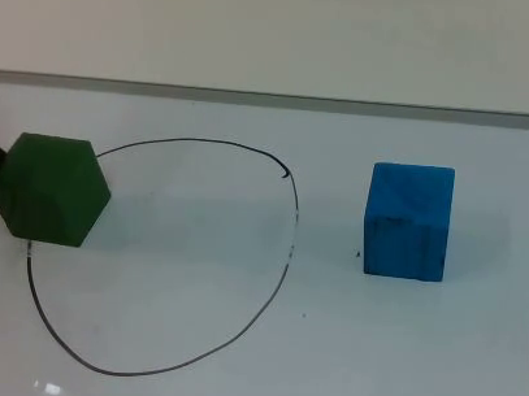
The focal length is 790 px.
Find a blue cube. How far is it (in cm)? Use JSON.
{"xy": [410, 196], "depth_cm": 45.2}
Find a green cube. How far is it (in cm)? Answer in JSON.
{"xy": [48, 188], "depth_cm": 47.6}
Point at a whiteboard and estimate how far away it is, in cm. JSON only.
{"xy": [410, 387], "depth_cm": 43.0}
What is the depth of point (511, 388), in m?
0.426
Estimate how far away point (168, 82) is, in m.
0.636
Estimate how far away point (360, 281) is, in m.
0.481
